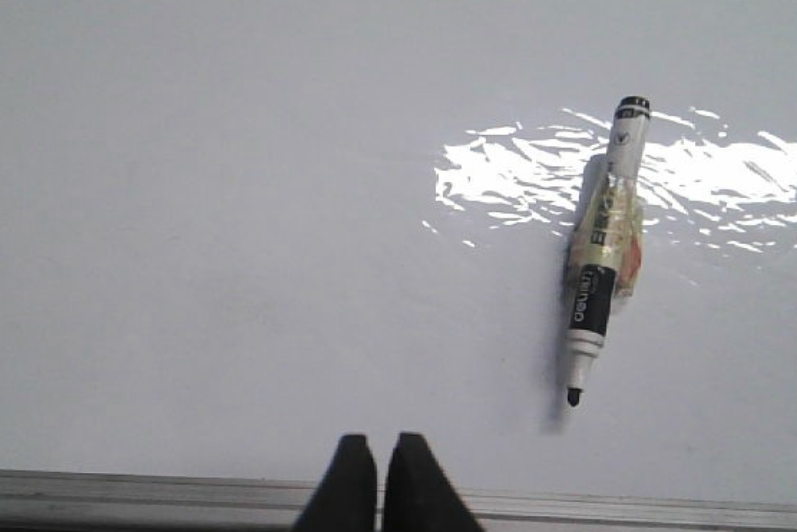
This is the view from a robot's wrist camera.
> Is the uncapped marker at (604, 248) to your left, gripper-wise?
No
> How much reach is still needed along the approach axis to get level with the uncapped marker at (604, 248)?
17.7 centimeters
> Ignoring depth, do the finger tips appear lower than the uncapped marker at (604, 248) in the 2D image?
Yes
